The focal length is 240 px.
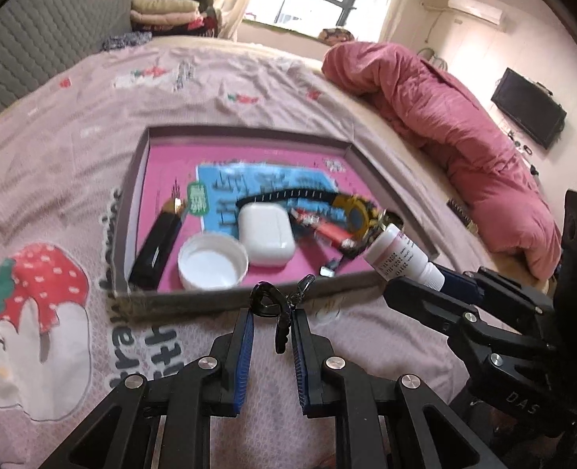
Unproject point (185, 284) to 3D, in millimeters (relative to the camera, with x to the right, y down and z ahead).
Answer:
(-68, 33, 150)

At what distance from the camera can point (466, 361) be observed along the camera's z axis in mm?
78

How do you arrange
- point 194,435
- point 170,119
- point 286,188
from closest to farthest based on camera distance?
point 194,435 < point 286,188 < point 170,119

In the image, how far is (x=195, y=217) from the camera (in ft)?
0.681

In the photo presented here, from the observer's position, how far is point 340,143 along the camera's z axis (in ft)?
1.189

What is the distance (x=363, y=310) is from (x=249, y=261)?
111mm

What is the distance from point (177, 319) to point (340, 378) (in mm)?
118

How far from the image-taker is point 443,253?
322 mm

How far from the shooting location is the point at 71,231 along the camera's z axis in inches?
6.07

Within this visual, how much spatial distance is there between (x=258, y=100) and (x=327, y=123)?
0.527ft

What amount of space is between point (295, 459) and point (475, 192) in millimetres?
659

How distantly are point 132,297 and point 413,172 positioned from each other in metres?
0.564

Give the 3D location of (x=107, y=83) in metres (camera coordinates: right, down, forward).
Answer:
(-0.397, -0.354, 0.358)

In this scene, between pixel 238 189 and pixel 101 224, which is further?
pixel 238 189

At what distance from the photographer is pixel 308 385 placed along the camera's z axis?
0.069 metres

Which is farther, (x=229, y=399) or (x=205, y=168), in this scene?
(x=205, y=168)

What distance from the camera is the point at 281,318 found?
0.371 feet

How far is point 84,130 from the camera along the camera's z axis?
24.0 cm

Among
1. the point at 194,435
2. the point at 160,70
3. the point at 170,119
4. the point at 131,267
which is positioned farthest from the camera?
the point at 160,70

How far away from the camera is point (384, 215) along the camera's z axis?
0.243 metres

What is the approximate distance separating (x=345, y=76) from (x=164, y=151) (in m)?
0.936

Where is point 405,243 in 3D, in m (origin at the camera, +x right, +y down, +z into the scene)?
(0.063, 0.004, 0.122)
